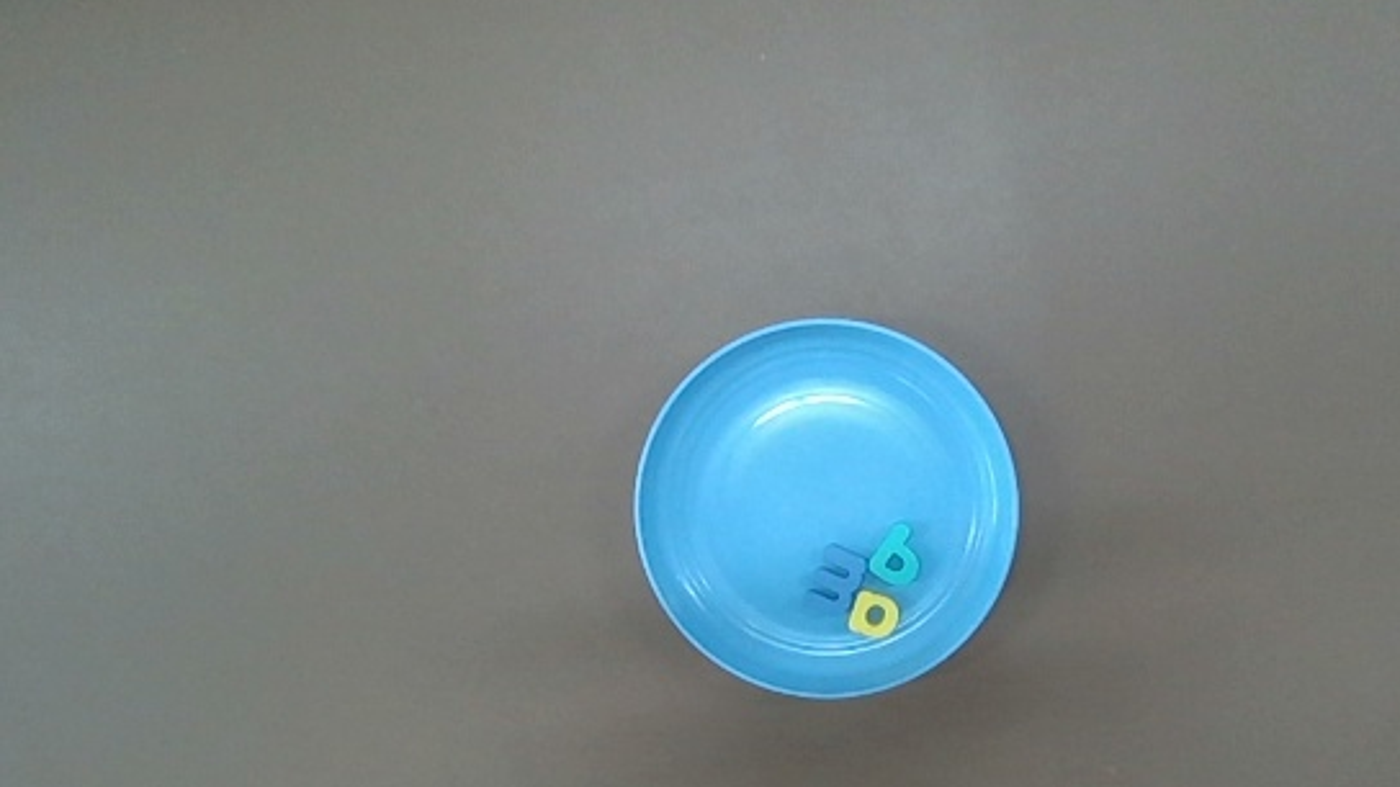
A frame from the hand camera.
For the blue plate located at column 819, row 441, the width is 19.5 cm.
